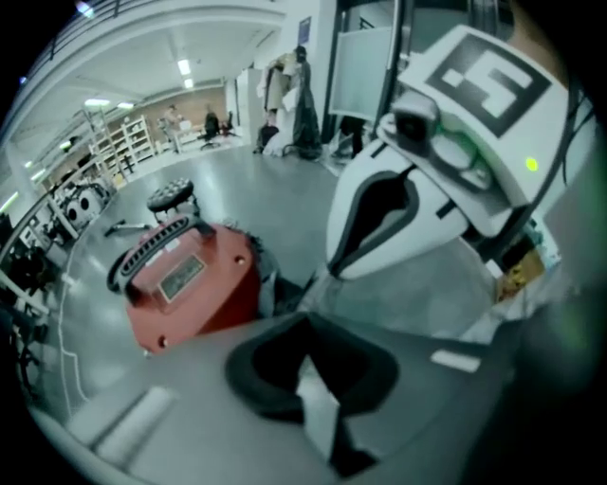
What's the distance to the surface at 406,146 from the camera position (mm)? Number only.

86

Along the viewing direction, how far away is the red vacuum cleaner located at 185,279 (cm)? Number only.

14.0

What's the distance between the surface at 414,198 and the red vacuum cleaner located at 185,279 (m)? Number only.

0.243

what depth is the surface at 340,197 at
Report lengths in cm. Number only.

12.6

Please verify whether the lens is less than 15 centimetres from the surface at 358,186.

Yes

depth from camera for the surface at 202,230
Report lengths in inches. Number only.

7.2

